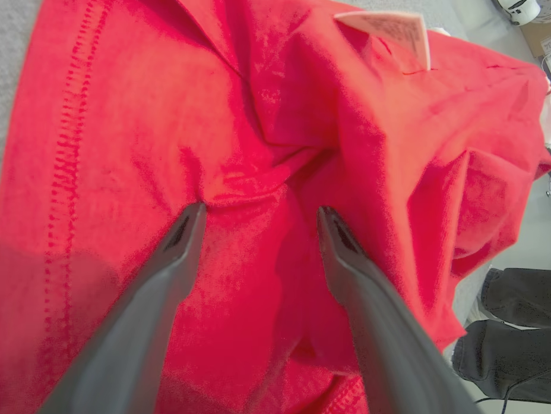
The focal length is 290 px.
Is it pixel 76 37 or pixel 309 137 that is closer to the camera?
pixel 76 37

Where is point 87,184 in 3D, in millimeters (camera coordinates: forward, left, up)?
(79, 55, 7)

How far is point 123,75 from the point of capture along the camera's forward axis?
0.291ft

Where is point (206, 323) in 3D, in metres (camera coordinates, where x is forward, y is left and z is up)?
(0.096, 0.023, -0.039)

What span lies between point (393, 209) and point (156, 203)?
0.244 feet

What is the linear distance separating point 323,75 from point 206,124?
0.146 feet

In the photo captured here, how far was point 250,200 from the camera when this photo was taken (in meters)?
0.111

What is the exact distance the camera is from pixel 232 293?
0.103 meters

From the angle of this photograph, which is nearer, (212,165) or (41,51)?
(41,51)

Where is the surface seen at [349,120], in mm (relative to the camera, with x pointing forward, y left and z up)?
(94, -23, 28)

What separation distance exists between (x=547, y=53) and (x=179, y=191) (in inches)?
167.52

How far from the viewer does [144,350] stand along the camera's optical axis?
0.060m

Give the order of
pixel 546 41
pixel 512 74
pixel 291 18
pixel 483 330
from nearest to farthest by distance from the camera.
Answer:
pixel 291 18 → pixel 512 74 → pixel 483 330 → pixel 546 41

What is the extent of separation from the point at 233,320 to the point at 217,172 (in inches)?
2.08

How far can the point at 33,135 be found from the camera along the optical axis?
70 millimetres

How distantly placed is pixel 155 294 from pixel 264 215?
0.056 m

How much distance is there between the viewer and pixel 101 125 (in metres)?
0.083

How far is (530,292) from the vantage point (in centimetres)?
71.8

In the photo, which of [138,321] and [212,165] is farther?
[212,165]

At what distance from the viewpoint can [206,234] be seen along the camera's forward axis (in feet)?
0.332

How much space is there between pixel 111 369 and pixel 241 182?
0.072 meters

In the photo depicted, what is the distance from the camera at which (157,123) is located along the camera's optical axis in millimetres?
94

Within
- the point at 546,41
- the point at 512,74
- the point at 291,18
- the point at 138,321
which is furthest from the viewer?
the point at 546,41
